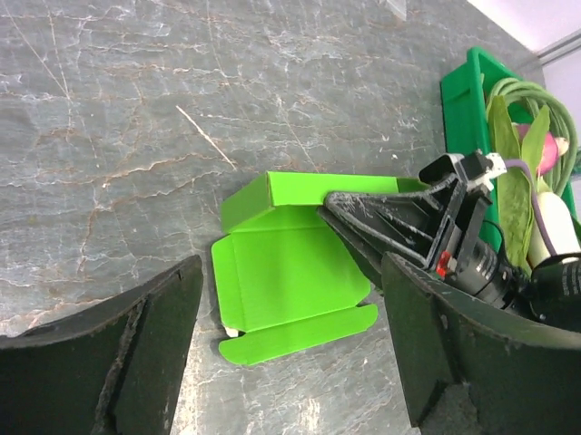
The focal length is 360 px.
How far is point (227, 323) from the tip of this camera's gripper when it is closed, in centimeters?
14.4

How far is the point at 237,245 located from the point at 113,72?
0.16 metres

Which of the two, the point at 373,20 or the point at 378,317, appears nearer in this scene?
the point at 378,317

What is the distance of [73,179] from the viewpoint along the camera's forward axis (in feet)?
0.78

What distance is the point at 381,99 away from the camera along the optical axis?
0.43 meters

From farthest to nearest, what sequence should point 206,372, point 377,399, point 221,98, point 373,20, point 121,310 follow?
point 373,20
point 377,399
point 221,98
point 206,372
point 121,310

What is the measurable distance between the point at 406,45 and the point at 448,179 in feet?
0.97

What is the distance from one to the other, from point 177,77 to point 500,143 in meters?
0.41

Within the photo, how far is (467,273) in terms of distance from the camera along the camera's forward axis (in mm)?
259

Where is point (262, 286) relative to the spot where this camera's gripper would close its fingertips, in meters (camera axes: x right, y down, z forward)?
(-0.025, 0.037, 0.146)

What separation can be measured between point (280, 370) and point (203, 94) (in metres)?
0.24

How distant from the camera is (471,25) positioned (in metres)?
0.61

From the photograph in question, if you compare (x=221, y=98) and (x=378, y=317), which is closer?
(x=221, y=98)

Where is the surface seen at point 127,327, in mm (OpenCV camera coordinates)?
(-39, 26, 83)

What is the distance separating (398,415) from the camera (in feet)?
1.15

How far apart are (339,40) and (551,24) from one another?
59.8 cm

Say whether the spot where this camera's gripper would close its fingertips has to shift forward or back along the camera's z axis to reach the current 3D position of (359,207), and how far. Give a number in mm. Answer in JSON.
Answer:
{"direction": "forward", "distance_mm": 99}

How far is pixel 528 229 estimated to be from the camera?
1.310 feet

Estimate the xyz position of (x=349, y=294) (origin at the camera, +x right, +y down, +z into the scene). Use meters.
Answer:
(0.050, 0.072, 0.339)

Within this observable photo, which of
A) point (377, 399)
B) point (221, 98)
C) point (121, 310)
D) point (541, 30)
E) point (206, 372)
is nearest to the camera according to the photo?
point (121, 310)

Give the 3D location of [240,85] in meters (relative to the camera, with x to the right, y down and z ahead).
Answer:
(-0.051, -0.121, 0.324)

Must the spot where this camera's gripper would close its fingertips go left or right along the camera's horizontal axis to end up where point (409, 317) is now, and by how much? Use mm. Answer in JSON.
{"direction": "right", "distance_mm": 39}

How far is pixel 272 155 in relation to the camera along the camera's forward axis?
12.94 inches

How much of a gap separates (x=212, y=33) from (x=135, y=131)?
0.12m

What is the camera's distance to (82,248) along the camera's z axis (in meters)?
0.23

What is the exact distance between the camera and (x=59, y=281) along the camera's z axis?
22.1 centimetres
